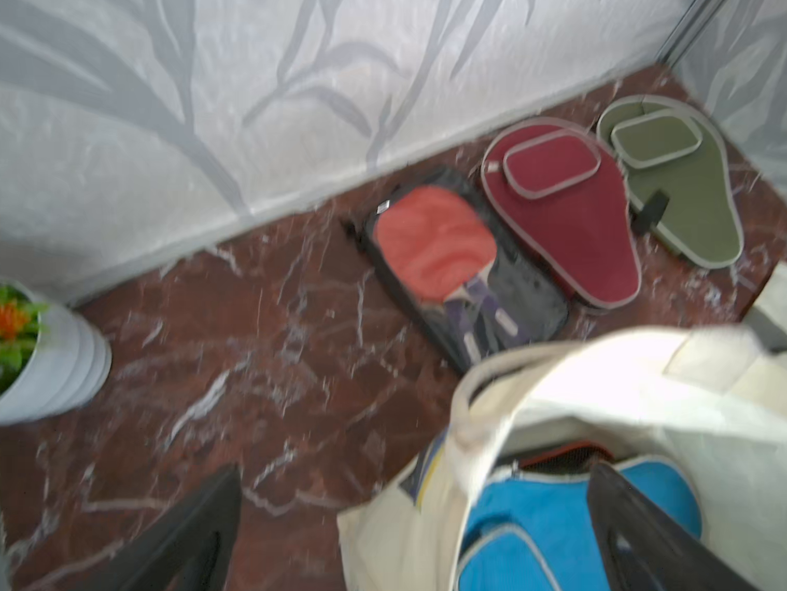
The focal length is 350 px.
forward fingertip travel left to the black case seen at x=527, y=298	331 mm
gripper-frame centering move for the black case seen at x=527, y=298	147 mm to the right, 130 mm down
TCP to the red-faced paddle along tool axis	385 mm
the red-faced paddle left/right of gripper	right
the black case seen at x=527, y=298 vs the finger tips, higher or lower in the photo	higher
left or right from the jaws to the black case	right
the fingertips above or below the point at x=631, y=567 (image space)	above
